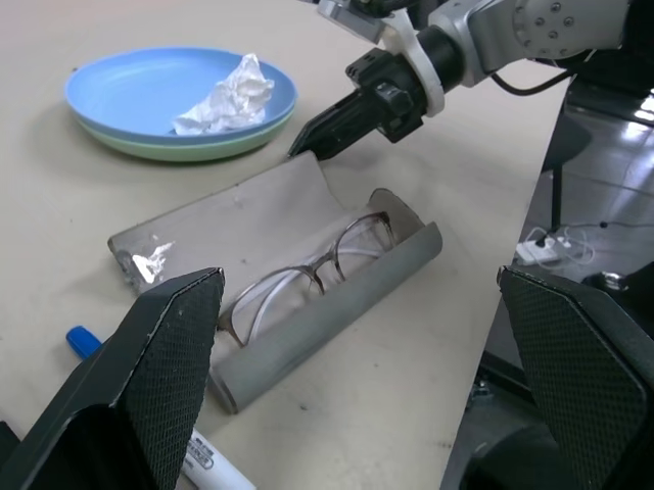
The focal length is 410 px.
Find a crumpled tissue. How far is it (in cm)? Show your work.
Pixel: (228, 94)
Edges: (212, 90), (247, 128)
Size in the image = sqrt((247 - 212)**2 + (128 - 90)**2) = 52 px
True size ~ 4.2 cm
Depth = focal length * true size / size in the image = 410 * 4.2 / 52 = 33.1 cm
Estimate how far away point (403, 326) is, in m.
0.231
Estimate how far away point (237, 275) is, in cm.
23.7
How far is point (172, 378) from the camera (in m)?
0.071
